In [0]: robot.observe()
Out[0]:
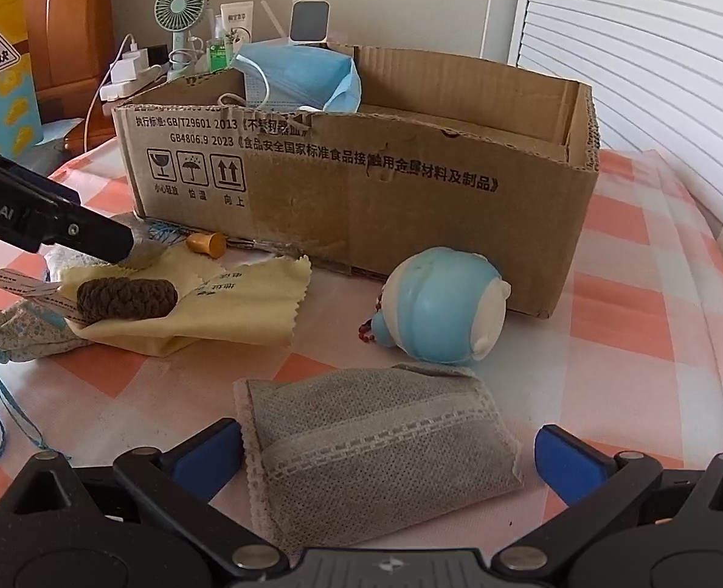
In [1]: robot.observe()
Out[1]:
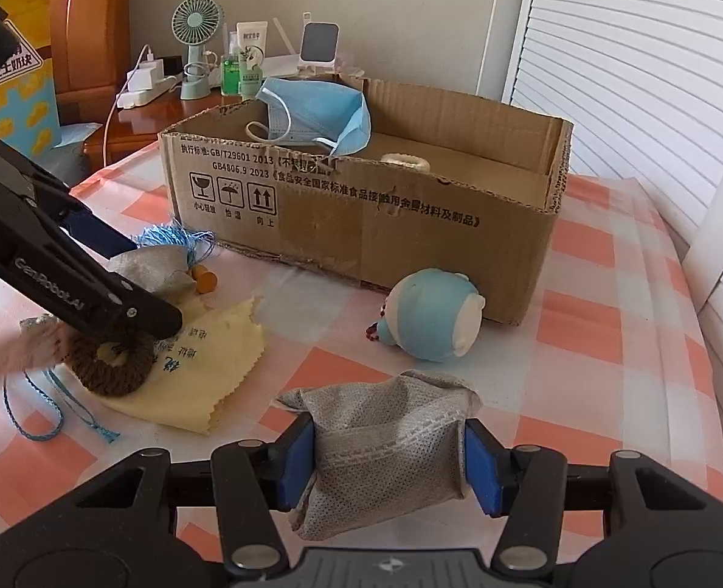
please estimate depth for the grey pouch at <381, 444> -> 128 mm
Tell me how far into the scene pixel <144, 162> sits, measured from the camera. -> 413 mm
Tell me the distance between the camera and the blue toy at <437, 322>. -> 208 mm
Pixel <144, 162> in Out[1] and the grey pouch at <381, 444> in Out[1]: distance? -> 407 mm
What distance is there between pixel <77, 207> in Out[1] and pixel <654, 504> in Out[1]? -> 298 mm
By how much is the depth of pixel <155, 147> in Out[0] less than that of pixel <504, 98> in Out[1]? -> 739 mm
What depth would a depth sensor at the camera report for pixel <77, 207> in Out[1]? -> 233 mm
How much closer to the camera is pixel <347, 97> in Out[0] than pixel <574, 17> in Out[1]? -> 333 mm
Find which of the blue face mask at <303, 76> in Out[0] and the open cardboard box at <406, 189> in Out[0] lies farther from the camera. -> the blue face mask
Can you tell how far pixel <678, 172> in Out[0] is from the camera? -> 389 mm
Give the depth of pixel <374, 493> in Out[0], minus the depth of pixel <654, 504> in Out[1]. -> 50 mm
